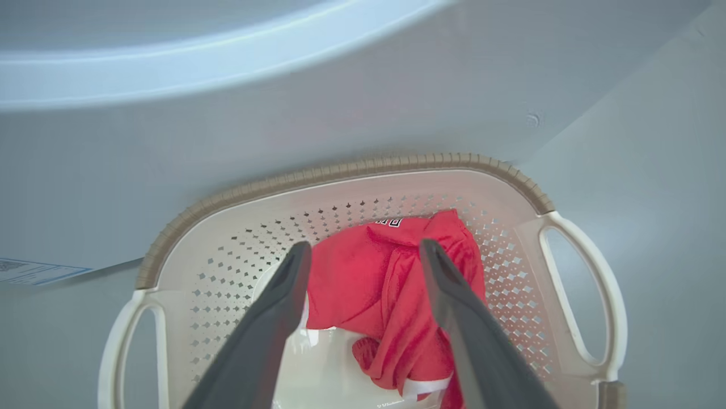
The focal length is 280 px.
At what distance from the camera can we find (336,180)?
18.9 cm

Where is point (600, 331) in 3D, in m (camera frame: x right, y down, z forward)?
(0.243, 0.138, 0.275)

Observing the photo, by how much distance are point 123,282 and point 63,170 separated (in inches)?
8.33

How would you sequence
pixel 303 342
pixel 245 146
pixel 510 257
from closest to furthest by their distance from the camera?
pixel 245 146
pixel 510 257
pixel 303 342

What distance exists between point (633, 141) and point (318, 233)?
434 mm

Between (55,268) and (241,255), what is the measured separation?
0.159 metres

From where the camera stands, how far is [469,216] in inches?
8.47

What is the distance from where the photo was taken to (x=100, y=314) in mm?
265

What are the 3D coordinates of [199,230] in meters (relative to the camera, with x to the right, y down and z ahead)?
(-0.104, 0.023, 0.180)

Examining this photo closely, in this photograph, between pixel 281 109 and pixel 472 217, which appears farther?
pixel 472 217

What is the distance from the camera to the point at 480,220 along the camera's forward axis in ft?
0.691

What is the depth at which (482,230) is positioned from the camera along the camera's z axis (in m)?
0.214

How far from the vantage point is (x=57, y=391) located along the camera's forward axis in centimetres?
24.1

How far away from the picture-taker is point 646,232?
12.49 inches

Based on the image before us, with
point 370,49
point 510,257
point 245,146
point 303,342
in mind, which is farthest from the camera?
point 303,342

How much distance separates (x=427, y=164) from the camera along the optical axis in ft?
0.624

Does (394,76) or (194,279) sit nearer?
(394,76)

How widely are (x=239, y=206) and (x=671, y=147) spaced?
21.34 inches

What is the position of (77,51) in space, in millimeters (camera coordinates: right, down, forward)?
(-101, -51, 94)

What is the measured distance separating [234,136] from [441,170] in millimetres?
129

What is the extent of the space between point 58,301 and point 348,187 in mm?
324

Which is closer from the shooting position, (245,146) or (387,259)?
(245,146)

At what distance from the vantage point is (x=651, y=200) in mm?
333
